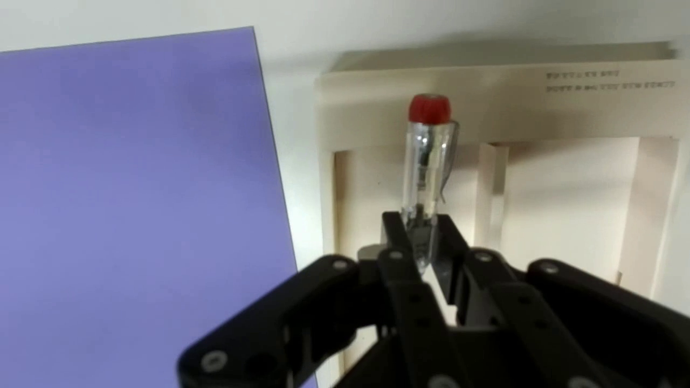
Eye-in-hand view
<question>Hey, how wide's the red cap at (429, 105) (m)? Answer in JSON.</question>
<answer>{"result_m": 0.015}</answer>
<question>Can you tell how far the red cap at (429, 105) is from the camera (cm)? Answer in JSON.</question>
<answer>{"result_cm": 14.6}</answer>
